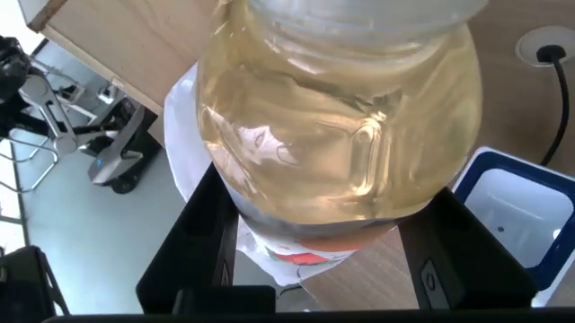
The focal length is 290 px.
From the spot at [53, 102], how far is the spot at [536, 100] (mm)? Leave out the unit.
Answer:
1772
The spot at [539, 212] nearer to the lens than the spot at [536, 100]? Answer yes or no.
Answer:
yes
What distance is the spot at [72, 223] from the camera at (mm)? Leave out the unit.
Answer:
1895
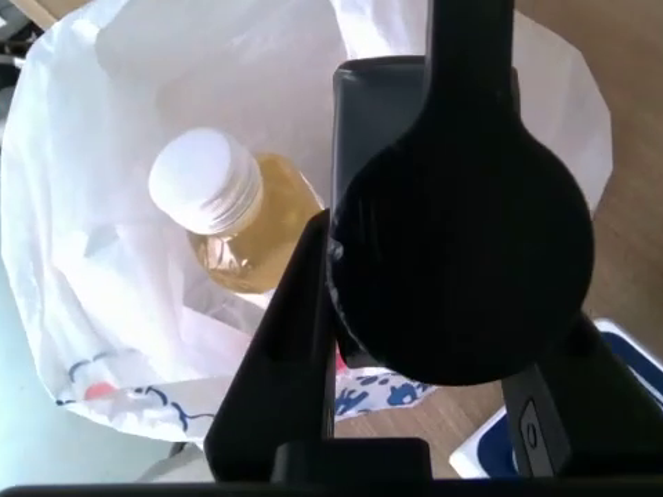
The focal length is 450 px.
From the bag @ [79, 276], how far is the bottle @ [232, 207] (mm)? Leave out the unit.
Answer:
126
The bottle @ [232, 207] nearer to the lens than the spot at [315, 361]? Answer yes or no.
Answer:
no
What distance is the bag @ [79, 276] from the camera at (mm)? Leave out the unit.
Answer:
247
